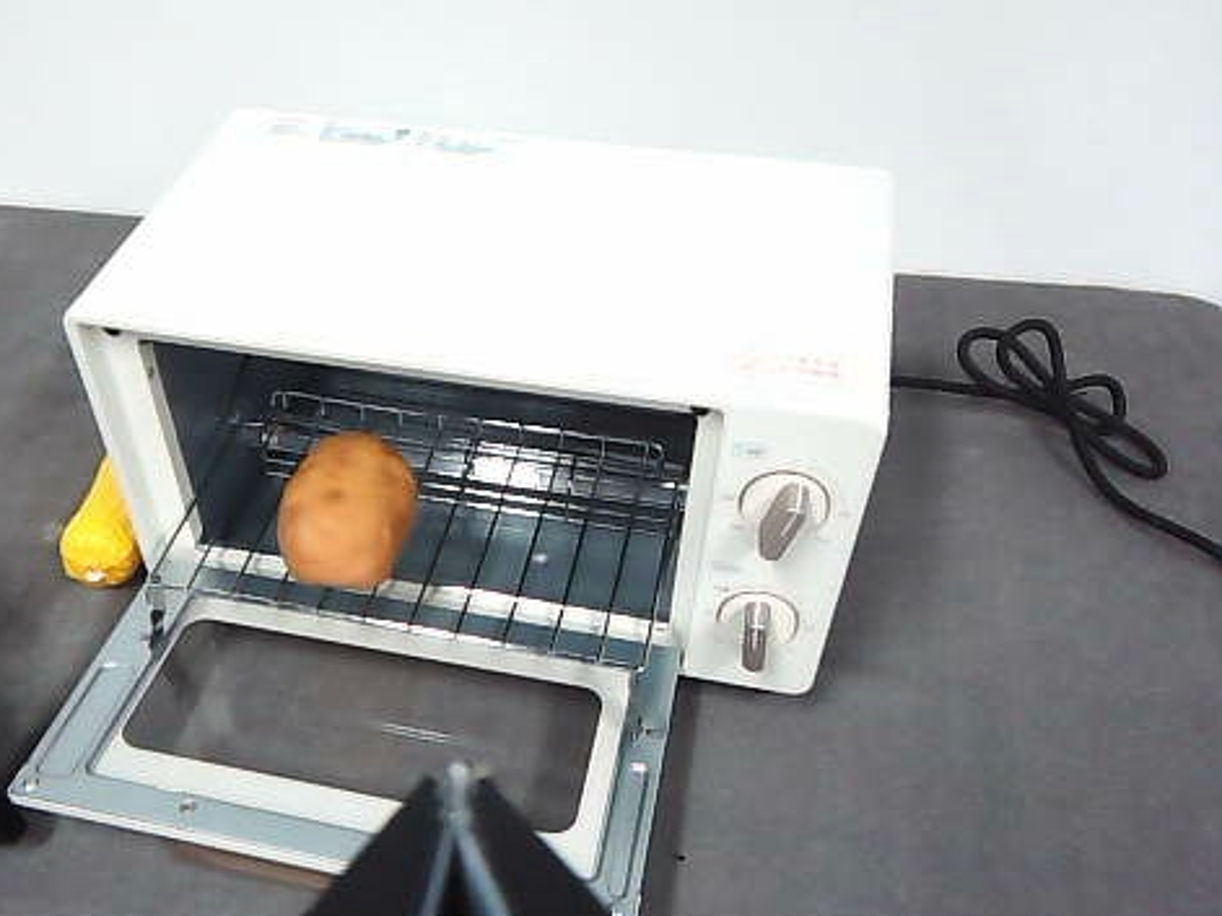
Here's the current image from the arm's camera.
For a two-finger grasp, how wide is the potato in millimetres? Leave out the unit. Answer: 63
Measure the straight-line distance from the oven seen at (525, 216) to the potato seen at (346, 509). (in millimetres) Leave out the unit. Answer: 170
